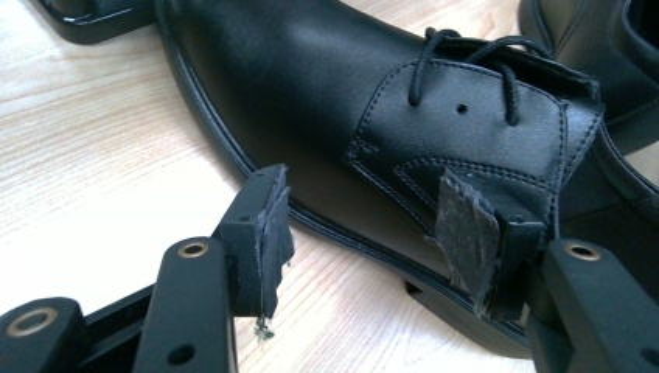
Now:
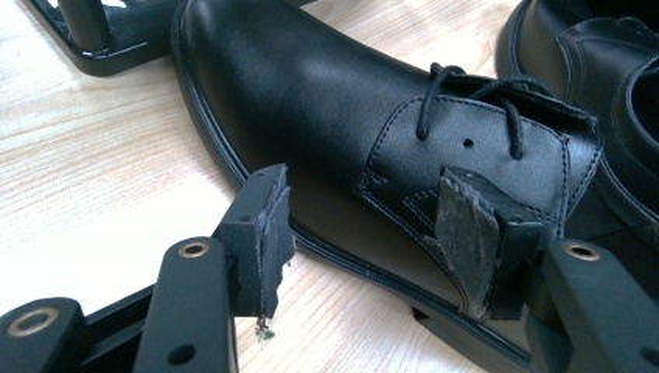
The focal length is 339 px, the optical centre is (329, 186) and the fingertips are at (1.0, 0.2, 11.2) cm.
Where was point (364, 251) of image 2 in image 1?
[356, 223]
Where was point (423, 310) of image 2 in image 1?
[416, 283]
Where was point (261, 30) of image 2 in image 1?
out of view
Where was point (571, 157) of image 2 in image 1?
[569, 123]
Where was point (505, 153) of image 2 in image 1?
[500, 118]
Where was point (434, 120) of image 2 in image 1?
[427, 85]
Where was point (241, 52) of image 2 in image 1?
[228, 15]
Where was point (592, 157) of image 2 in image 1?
[591, 123]
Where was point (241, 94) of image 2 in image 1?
[228, 60]
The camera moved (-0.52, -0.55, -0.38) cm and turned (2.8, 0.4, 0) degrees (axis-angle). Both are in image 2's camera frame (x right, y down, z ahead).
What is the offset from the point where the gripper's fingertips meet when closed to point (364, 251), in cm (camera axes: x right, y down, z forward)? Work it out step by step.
In image 1: (356, 223)
Lens distortion: small
Corrected for the turn = (356, 223) rotated by (-2.8, -0.4, 0) degrees = (354, 240)
Parallax in y = 240 - 251 = -11 px
Pixels from centre = 240 - 186 = 54 px
Depth = (focal length × move down - pixels from centre × move ahead) / parallax = (339 × (-0.55) - 54 × (-0.38)) / (-11) = (-186.45 - (-20.52)) / (-11) = -165.93 / (-11) = 15.1 cm
Right of the camera = (x - centre x) × depth / focal length = (364 - 329) × 15.1 / 339 = 1.6 cm
Down from the camera = (y - centre y) × depth / focal length = (251 - 186) × 15.1 / 339 = 2.9 cm
From the fingertips = (right, down, depth) - fingertips = (1.6, 2.9, 15.1) - (1.0, 0.2, 11.2) = (0.6, 2.7, 3.9) cm
Between the fingers? no
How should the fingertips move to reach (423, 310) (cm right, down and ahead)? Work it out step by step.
In image 1: (416, 283)
Lens distortion: small
Corrected for the turn = (416, 283) rotated by (-2.8, -0.4, 0) degrees = (415, 301)
Parallax in y = 301 - 310 = -9 px, too small to triangulate
Depth by eye ≈ 16.6 cm
Right of the camera = (x - centre x) × depth / focal length = (423 - 329) × 16.6 / 339 = 4.6 cm
Down from the camera = (y - centre y) × depth / focal length = (310 - 186) × 16.6 / 339 = 6.1 cm
From the fingertips = (right, down, depth) - fingertips = (4.6, 6.1, 16.6) - (1.0, 0.2, 11.2) = (3.6, 5.9, 5.4) cm
Between the fingers? no
